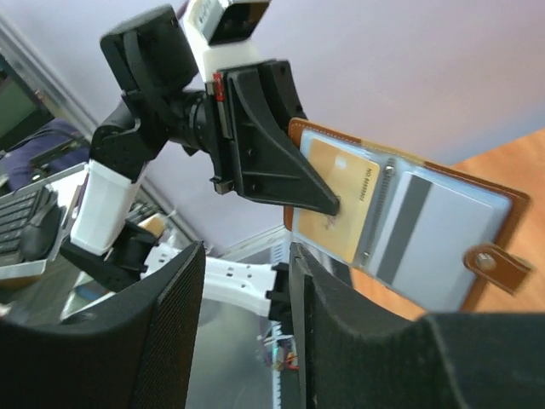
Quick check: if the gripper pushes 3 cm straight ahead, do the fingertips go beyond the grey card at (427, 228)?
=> no
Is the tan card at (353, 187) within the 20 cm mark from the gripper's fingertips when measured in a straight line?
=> yes
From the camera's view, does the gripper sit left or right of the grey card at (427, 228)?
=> left
